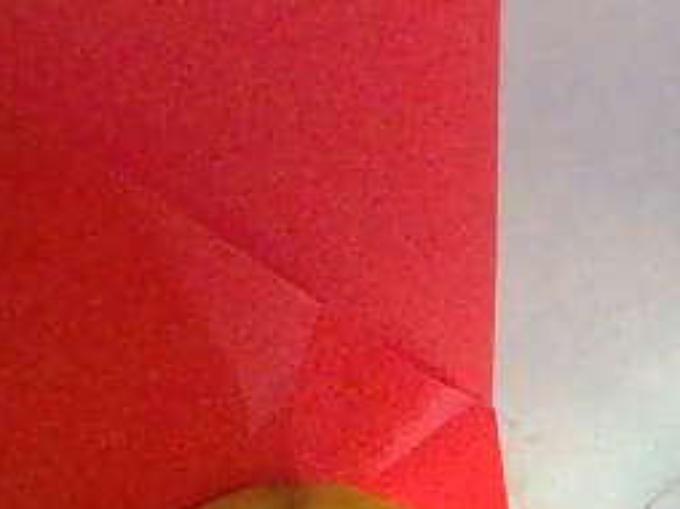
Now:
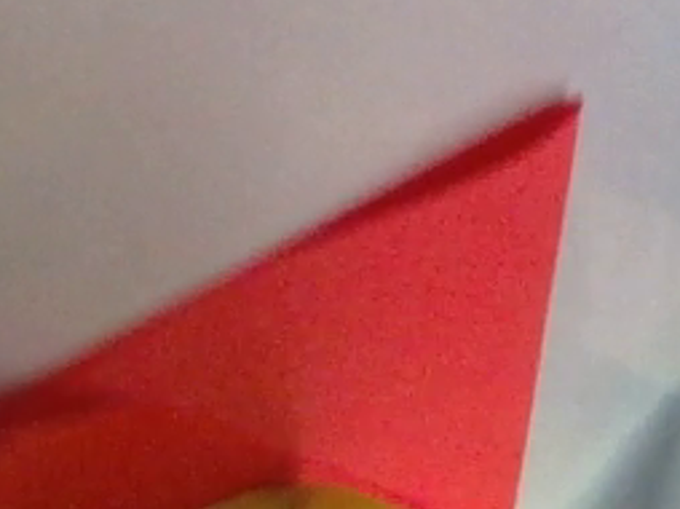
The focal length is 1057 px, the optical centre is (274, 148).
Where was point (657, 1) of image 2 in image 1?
out of view
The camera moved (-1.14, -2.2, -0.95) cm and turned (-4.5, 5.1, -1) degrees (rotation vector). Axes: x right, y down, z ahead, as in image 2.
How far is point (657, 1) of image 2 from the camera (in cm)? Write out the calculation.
Match in image 1: out of view, so can't triangulate
Depth by eye ≈ 11.5 cm
